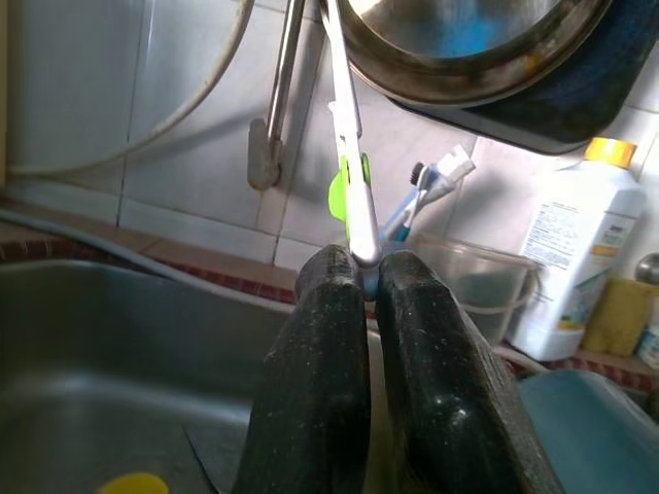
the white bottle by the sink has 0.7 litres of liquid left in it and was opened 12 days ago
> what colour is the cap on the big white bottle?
orange
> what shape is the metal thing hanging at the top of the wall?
round, like a disc
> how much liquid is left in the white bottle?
there are 0.7 litres left in the white bottle.
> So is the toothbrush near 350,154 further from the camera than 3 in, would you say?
Yes.
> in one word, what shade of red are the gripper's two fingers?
black
